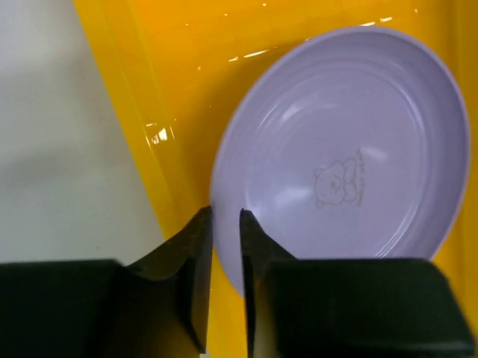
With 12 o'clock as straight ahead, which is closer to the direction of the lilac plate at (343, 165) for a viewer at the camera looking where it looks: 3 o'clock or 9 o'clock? 3 o'clock
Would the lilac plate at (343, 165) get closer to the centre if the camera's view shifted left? no
